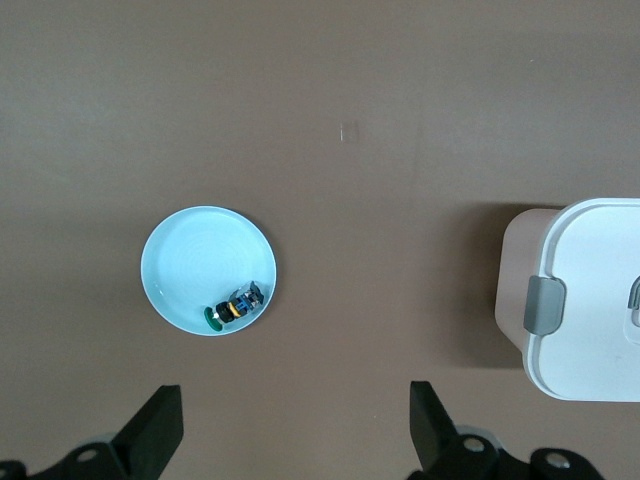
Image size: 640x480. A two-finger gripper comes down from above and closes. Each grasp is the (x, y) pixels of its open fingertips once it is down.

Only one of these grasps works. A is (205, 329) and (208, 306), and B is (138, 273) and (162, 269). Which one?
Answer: B

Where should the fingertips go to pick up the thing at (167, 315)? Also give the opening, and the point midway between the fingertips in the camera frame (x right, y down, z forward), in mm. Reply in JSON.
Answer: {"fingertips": [[228, 287], [263, 318]], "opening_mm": 68, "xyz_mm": [-109, 84, 555]}

